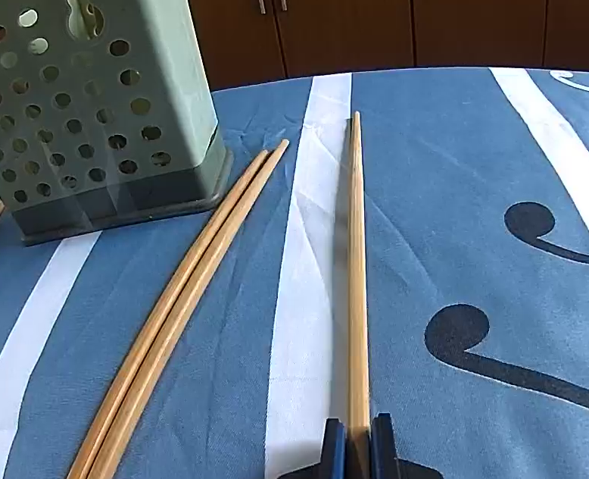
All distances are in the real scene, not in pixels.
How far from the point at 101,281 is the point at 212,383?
88 millimetres

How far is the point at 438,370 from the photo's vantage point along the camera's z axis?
0.135 m

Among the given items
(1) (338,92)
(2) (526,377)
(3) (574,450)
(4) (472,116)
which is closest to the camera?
(3) (574,450)

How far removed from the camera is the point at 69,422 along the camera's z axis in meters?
0.146

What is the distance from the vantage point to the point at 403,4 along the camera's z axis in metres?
1.183

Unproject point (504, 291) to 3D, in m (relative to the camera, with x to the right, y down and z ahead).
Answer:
(0.075, 0.017, 0.154)

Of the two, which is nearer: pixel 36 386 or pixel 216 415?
pixel 216 415

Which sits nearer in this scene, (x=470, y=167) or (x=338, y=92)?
(x=470, y=167)

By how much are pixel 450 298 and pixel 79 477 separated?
0.458 feet

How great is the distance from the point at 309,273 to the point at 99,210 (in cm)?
12.3

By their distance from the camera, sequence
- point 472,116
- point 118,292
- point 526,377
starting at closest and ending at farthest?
point 526,377, point 118,292, point 472,116

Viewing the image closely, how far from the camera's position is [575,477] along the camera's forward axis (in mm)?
98

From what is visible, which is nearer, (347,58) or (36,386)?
(36,386)

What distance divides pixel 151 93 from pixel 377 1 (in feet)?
3.932

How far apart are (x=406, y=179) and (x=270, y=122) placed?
107 millimetres

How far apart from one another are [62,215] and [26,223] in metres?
0.028

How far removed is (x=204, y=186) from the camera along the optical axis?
0.224 meters

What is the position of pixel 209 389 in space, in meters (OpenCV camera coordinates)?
(-0.029, 0.048, 0.146)

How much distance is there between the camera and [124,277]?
0.659 feet

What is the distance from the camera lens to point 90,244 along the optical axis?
0.229m

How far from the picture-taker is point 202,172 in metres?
0.220

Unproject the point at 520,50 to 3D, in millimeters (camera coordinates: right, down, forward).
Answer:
(660, -609, 1237)

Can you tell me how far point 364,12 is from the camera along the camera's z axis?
1.205 meters
